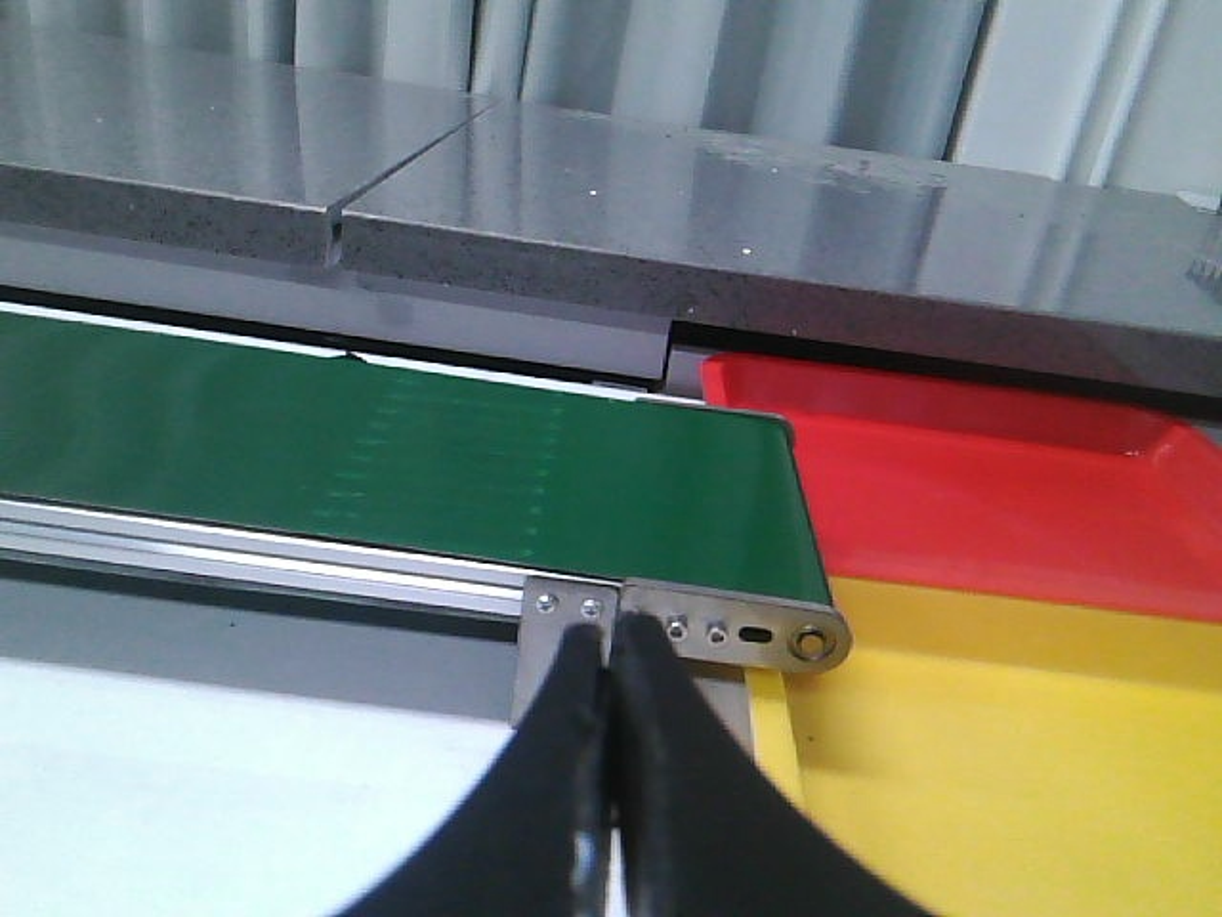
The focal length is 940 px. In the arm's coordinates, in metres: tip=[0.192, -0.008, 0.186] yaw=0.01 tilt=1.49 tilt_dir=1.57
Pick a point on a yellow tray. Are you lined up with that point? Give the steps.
Yellow tray: pixel (1011, 763)
Spot straight below the gripper: below the image
Error right in the image: about 0.168 m
Error up in the image: about 0.184 m
Image right, in the arm's axes = (cos(yaw), sin(yaw)) = (cos(0.01), sin(0.01)) = (1.000, 0.010)
Image up, in the arm's axes = (-sin(yaw), cos(yaw)) = (-0.010, 1.000)
Move = error right * image right + error up * image up = 0.168 * (1.000, 0.010) + 0.184 * (-0.010, 1.000) = (0.166, 0.186) m
New position = tip + move = (0.192, -0.008) + (0.166, 0.186) = (0.358, 0.178) m
Length of the move = sqrt(0.166^2 + 0.186^2) = 0.249 m
Lined up (within 0.02 m)? 0.249 >= 0.02, so no
